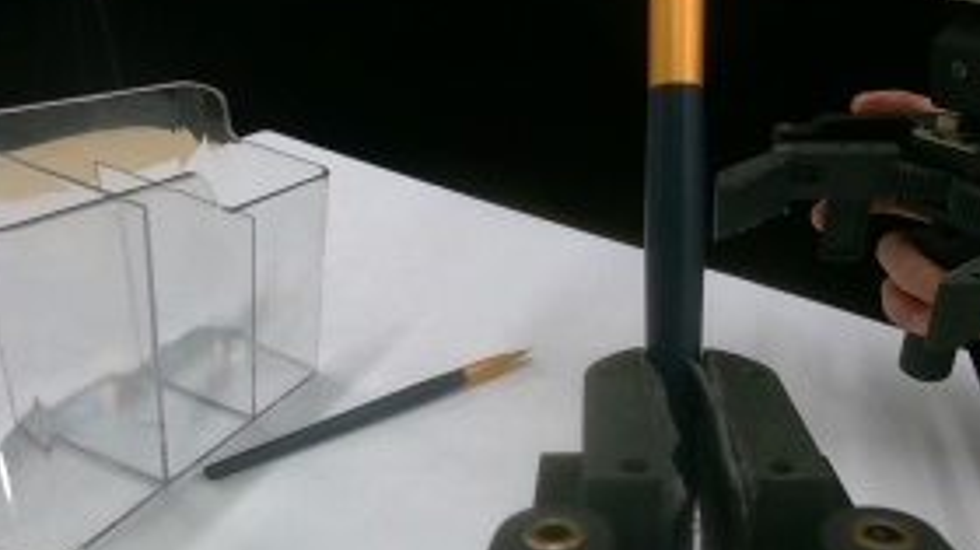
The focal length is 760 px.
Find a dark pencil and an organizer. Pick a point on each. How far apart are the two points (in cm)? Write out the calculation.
Dark pencil: at (446, 383), depth ≈ 31.2 cm
Organizer: at (92, 236), depth ≈ 17.7 cm
Offset across the image ≈ 6.6 cm
Depth offset = 31.2 - 17.7 = 13.5 cm
Distance = sqrt(offset across the image^2 + depth offset^2) = sqrt(6.6^2 + 13.5^2) = 15.0 cm
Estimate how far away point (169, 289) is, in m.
0.208
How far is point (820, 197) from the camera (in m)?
0.300
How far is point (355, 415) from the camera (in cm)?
28.2
